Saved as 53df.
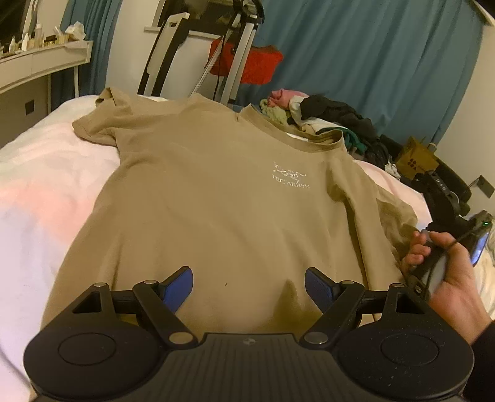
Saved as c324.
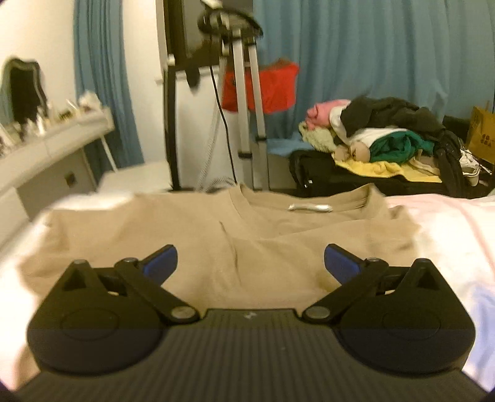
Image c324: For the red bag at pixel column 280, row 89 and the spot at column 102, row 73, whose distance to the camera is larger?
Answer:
the spot at column 102, row 73
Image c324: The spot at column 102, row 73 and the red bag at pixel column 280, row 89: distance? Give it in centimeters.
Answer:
about 145.6 cm
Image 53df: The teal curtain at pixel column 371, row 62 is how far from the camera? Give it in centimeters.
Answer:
about 110.7 cm
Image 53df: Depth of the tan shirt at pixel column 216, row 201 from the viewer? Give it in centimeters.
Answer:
about 24.0 cm
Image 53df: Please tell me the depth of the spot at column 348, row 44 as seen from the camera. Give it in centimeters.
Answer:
about 106.3 cm
